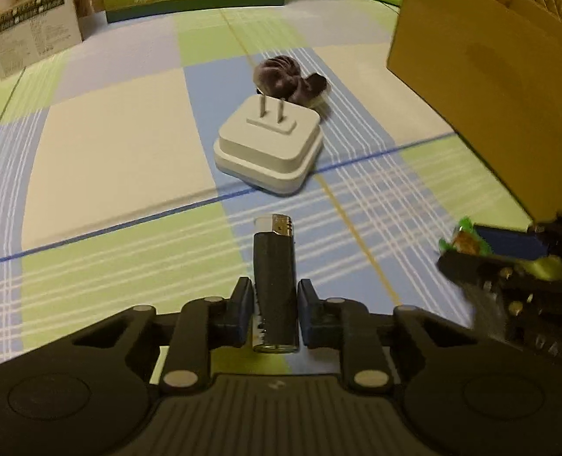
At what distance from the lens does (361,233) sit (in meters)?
0.20

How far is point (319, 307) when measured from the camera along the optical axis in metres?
0.11

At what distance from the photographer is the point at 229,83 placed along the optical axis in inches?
10.73

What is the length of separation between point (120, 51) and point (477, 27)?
368 millimetres

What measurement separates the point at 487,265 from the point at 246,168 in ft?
0.51

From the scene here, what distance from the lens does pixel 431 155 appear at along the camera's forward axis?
0.792ft

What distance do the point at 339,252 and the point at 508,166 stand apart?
0.17 metres

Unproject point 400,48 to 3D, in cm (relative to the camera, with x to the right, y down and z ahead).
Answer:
(12.3, -18.1, 27.9)

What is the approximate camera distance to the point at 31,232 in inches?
6.89

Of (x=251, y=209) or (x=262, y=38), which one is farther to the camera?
(x=262, y=38)

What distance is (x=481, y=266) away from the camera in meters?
0.15

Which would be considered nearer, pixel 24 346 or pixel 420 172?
pixel 24 346

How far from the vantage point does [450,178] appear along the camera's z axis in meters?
0.23

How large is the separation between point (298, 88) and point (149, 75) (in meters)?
0.16

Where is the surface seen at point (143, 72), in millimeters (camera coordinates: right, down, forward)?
(-139, -155, 280)

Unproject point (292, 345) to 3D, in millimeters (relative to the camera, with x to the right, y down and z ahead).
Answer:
(5, 48, 127)

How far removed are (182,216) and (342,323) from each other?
0.439ft

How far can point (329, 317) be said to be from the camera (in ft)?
0.33

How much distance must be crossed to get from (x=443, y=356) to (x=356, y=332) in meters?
0.03

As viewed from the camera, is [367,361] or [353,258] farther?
[353,258]

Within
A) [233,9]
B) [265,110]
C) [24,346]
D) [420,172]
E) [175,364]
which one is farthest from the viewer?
[233,9]

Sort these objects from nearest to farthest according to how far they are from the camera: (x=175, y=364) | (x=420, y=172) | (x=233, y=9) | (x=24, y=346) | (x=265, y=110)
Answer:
(x=175, y=364) → (x=24, y=346) → (x=265, y=110) → (x=420, y=172) → (x=233, y=9)

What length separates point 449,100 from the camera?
252mm
